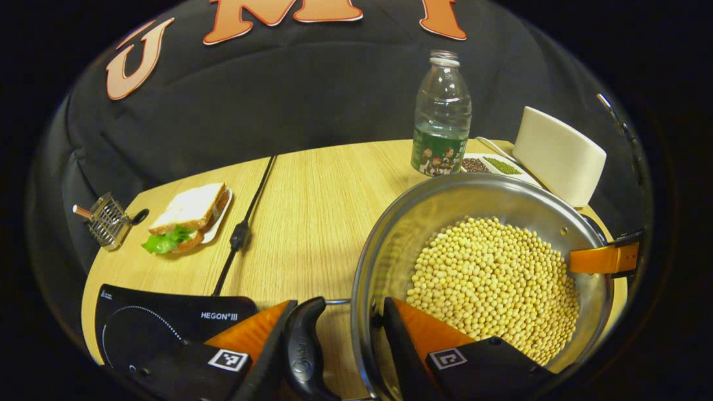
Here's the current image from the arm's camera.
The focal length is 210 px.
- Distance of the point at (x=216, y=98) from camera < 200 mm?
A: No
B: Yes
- A
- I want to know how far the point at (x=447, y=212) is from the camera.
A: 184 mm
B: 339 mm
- A
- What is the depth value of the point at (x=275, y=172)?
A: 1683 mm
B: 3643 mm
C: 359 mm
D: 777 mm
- C
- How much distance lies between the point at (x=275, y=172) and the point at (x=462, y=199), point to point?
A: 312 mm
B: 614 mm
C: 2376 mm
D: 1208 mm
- A
